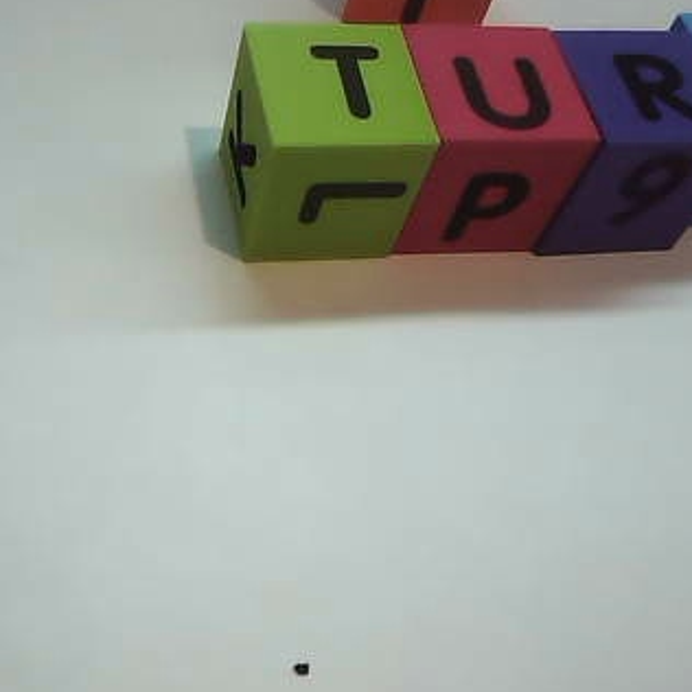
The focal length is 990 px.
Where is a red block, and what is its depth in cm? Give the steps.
Pixel: (522, 136)
Edge pixels: (498, 27), (498, 250)
Apparent span = 250 - 27 = 223 px
Actual span ≈ 6.9 cm
Distance from the camera = focal length * actual span / apparent span = 990 * 6.9 / 223 = 30.6 cm
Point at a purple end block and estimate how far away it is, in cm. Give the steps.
Pixel: (677, 132)
Edge pixels: (638, 249), (660, 32)
Apparent span = sqrt((660 - 638)^2 + (249 - 32)^2) = 218 px
Actual span ≈ 6.9 cm
Distance from the camera = focal length * actual span / apparent span = 990 * 6.9 / 218 = 31.3 cm
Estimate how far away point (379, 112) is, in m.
0.29
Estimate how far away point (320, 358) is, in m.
0.30
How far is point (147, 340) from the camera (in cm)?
29.5
